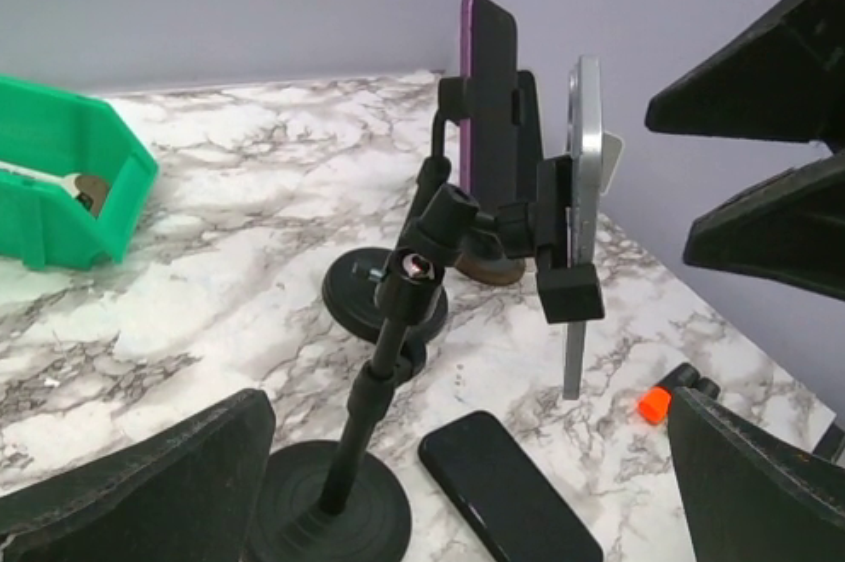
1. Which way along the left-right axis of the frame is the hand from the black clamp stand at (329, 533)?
Right
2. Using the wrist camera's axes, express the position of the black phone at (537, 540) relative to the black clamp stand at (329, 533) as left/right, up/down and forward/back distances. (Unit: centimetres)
13.1 centimetres right, 2.4 centimetres down and 6.2 centimetres forward
